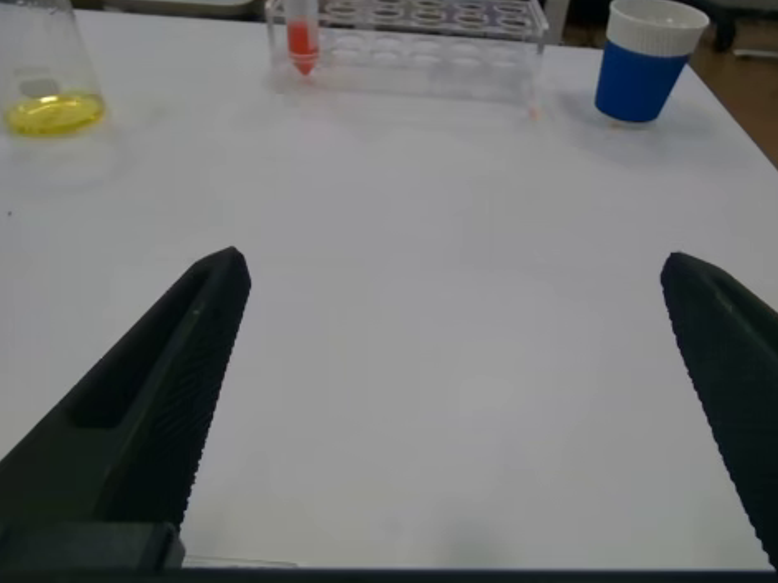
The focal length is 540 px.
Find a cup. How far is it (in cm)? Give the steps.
Pixel: (656, 27)
Edges: (604, 53), (682, 66)
Size in pixels = sqrt((682 - 604)^2 + (66 - 53)^2) = 79 px
Physical size: about 6.4 cm
Depth = focal length * physical size / size in pixels = 540 * 6.4 / 79 = 43.7 cm
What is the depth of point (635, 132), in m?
0.483
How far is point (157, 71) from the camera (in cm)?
51.6
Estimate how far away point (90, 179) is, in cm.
38.4
